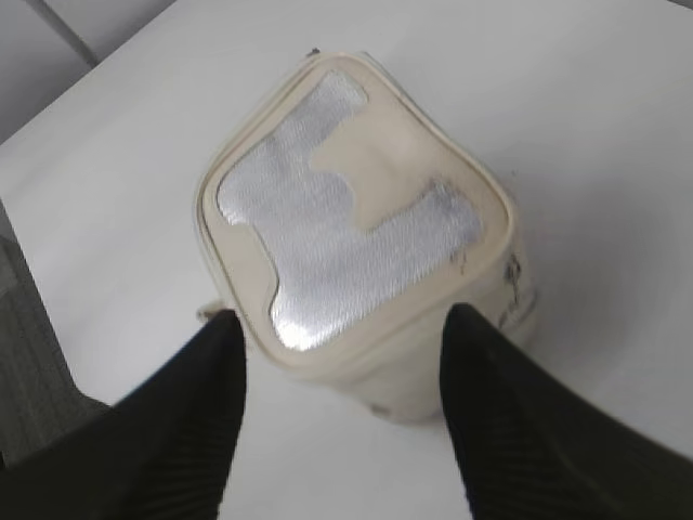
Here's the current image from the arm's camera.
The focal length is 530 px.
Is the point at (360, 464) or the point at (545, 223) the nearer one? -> point at (360, 464)
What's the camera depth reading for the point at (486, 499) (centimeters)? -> 9.2
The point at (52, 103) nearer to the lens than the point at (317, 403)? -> no
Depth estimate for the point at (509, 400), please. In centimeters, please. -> 8.1
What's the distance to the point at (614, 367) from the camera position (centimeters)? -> 31.6
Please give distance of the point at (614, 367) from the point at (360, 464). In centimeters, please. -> 16.2
